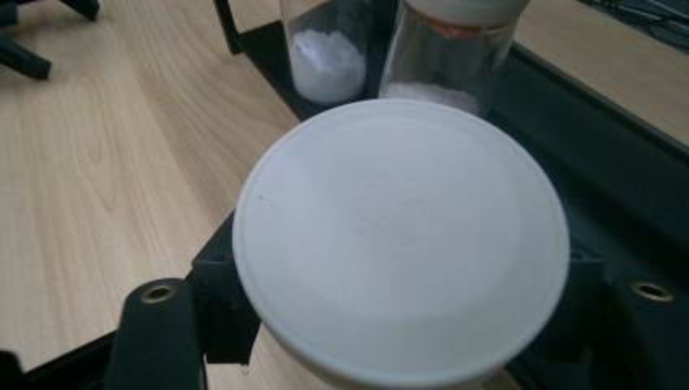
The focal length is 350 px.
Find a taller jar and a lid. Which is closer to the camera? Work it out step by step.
Taller jar: at (450, 57), depth: about 15.2 cm
Lid: at (402, 236), depth: about 7.0 cm
Compare the depths: 7.0 < 15.2
Closer: lid
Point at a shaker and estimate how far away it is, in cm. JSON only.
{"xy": [325, 49], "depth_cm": 22.2}
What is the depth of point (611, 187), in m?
0.217
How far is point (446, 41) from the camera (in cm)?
14.7
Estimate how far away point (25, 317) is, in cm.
18.7
